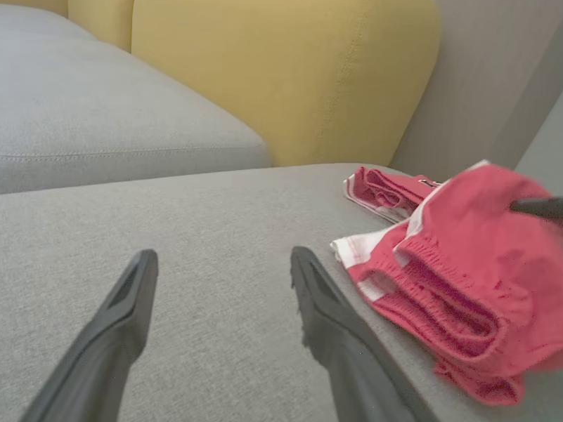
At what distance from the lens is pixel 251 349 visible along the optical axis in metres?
0.201

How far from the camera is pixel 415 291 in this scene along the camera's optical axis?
25.2cm

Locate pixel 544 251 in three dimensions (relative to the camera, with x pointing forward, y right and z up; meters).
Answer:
(0.244, 0.167, -0.027)

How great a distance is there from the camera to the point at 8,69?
0.670 metres

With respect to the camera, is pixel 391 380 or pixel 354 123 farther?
pixel 354 123

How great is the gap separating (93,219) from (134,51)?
1352 millimetres

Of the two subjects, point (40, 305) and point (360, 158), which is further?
point (360, 158)

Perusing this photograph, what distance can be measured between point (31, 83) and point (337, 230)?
65.0cm

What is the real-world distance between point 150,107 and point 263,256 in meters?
0.493

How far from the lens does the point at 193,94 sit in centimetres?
83.9

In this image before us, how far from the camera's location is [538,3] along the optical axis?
2.308ft

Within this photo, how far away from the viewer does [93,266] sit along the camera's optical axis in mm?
220

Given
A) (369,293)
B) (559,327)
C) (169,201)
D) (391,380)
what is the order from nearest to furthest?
(391,380) < (559,327) < (369,293) < (169,201)

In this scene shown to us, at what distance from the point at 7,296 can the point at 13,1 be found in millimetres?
2709

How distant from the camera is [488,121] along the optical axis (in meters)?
0.792

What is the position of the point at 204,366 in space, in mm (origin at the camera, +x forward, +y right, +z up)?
(181, -42, -86)

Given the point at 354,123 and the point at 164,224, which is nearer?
the point at 164,224

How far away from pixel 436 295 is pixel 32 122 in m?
0.572

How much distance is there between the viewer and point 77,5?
190.9cm

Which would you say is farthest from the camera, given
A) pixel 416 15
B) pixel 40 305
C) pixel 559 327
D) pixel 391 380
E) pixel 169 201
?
pixel 416 15

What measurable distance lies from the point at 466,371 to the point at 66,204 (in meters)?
0.338

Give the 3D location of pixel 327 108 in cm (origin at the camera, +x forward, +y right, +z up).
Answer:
(71.2, 8.7, 20.1)

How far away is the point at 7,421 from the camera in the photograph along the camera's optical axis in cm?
12.6
